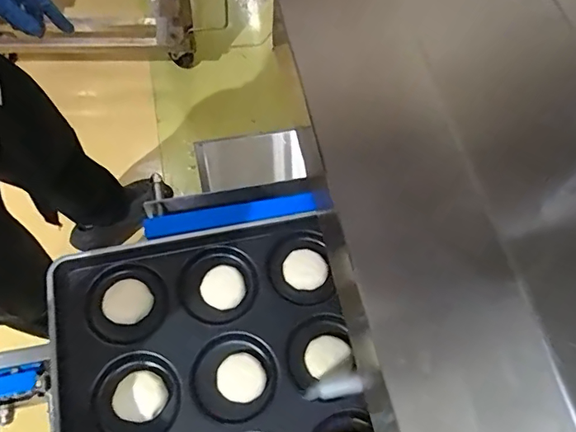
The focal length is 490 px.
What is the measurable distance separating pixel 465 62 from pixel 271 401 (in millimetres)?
483

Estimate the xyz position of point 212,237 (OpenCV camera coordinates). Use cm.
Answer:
(-10.1, 2.9, 64.8)

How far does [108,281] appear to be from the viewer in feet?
2.041

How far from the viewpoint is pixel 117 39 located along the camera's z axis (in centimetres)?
151.0

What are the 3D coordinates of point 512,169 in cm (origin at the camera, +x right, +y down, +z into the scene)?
(37.0, -7.7, 80.3)

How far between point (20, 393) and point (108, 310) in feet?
0.445

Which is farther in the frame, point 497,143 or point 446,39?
point 497,143

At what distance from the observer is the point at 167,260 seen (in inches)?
24.97

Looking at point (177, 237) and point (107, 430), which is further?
point (177, 237)

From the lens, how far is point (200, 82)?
5.795 ft

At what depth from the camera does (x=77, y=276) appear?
625 mm

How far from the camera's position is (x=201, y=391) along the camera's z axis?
57.6 cm

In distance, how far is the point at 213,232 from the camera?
64.5 cm

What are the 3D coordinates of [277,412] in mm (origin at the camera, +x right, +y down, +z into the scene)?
(-12, 230, 569)

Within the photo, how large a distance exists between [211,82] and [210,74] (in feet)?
0.104

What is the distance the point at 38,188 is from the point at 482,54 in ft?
3.674

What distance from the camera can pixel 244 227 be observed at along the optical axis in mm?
649

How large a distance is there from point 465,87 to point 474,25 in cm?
11.4

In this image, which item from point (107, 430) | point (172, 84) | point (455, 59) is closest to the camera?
point (107, 430)

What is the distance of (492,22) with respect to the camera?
535 mm

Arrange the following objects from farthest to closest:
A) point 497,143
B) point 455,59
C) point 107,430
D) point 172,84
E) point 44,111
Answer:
point 172,84, point 44,111, point 497,143, point 455,59, point 107,430

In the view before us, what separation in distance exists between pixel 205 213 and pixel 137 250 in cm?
10.0
